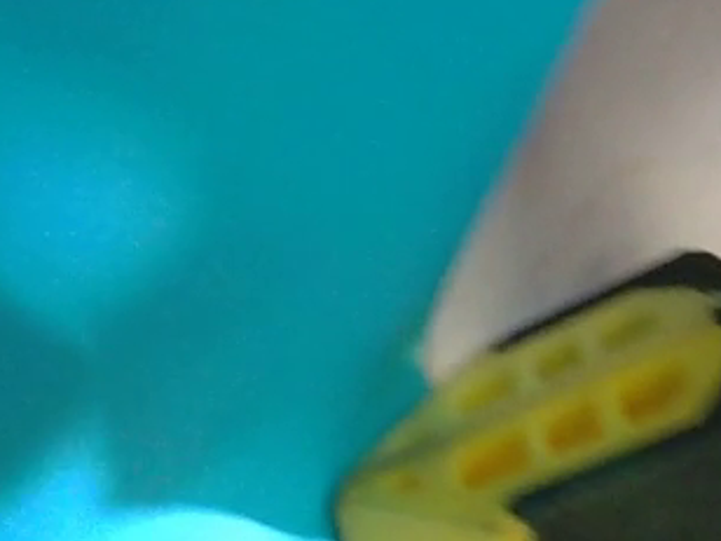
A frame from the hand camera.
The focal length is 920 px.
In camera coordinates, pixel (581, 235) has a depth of 17.9 centimetres.
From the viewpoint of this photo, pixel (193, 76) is 11.5 centimetres away.
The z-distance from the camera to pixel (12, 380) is 10.4 centimetres.
